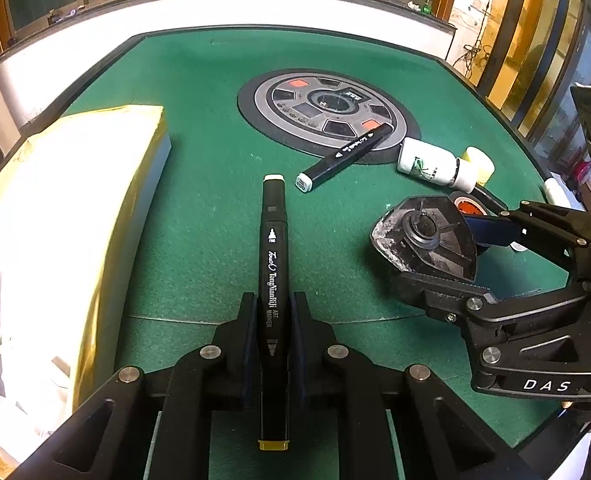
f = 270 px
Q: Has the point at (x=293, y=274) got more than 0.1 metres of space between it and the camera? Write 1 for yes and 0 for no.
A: 1
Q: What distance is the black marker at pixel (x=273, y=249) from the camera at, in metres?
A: 0.134
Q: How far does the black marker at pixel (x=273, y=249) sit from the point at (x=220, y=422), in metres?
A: 0.093
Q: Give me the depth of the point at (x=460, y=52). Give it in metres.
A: 1.019
